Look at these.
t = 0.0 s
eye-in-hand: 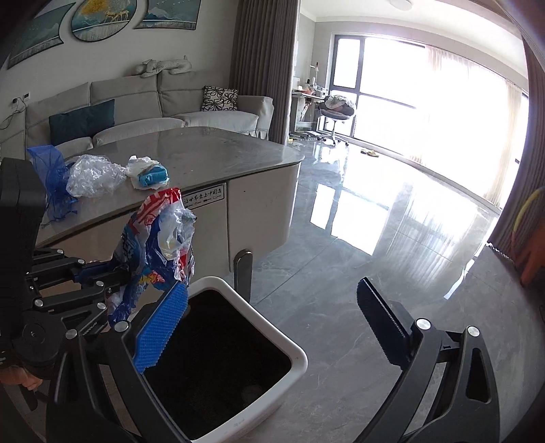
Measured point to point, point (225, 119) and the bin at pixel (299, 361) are 179.6 cm apart.
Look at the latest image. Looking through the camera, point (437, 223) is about 120.8 cm away.
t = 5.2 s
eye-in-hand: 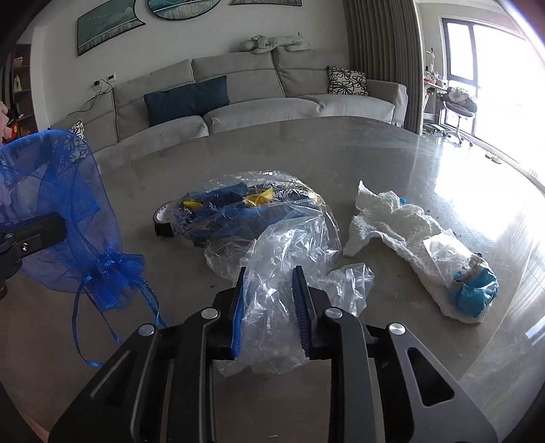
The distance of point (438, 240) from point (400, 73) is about 212.8 cm.
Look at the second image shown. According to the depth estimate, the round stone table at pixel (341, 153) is 35.2 cm from the camera.
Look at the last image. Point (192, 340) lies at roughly 6.1 cm from the camera.
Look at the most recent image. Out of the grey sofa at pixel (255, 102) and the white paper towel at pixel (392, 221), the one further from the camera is the grey sofa.
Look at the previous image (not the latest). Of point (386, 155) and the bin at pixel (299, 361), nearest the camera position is the bin at pixel (299, 361).
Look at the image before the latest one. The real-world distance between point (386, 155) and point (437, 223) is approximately 225.6 cm.
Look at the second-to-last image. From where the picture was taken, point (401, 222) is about 112.1 cm away.
